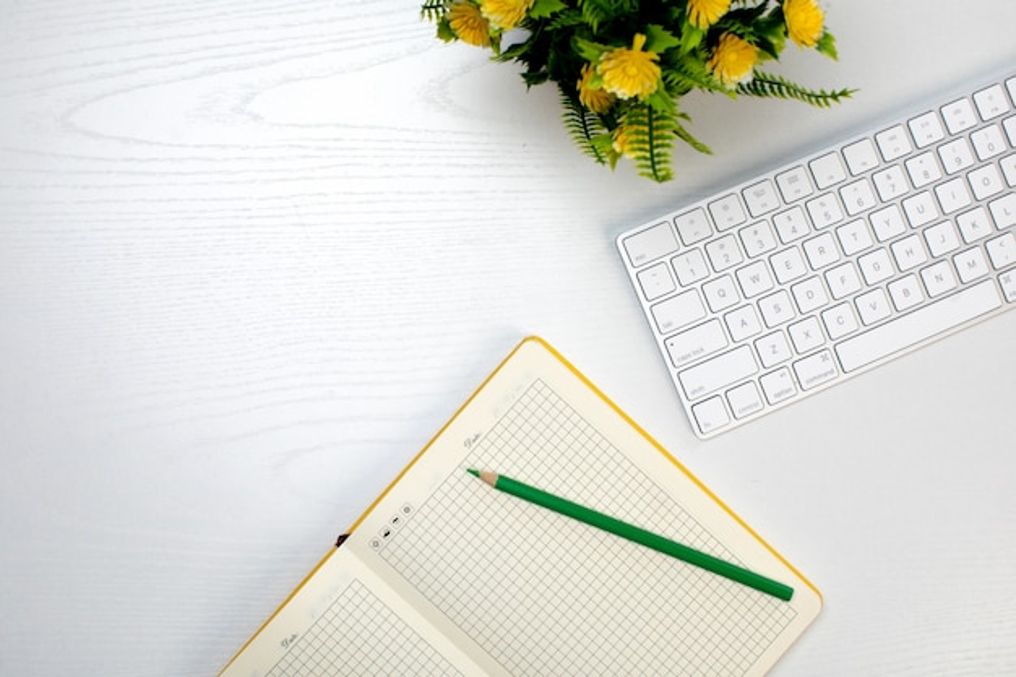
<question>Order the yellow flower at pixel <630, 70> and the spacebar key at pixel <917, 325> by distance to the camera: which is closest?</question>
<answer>yellow flower</answer>
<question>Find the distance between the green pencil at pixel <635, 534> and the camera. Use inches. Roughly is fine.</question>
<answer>29</answer>
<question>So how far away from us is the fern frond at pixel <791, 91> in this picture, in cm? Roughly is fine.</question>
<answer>68</answer>
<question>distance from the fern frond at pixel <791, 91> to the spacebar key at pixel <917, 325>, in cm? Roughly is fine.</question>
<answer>15</answer>
